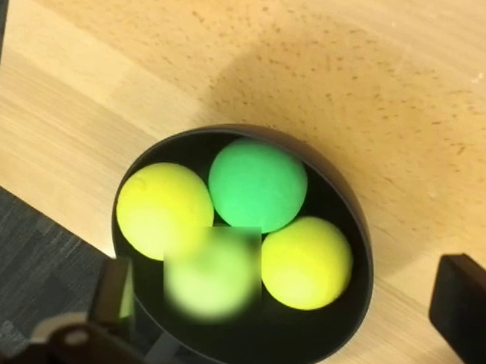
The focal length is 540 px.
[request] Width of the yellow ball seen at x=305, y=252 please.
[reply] 5.4 centimeters.
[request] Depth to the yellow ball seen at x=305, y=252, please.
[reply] 32.6 centimeters.
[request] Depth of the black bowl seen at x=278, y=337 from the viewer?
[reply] 37.7 centimeters.
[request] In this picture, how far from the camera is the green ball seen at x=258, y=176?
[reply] 30.9 centimeters.
